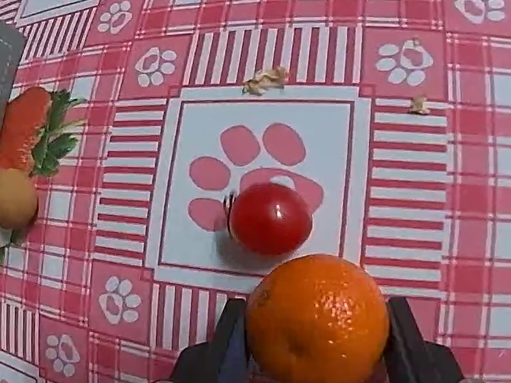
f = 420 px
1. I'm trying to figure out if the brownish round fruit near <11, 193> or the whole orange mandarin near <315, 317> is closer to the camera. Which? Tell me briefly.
the whole orange mandarin
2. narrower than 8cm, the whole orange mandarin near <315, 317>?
yes
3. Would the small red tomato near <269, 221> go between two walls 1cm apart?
no
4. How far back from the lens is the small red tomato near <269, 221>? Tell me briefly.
Somewhere near 12.2cm.
